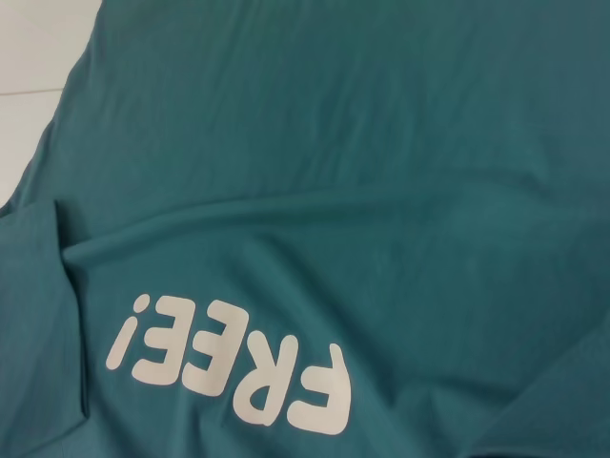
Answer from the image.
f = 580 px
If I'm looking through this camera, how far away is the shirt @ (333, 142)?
0.366 m
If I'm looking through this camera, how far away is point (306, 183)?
0.361 m
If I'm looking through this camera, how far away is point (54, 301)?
0.410 m
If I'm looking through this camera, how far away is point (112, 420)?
0.351 m
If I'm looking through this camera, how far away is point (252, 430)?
0.309 m
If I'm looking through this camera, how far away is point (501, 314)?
0.279 m
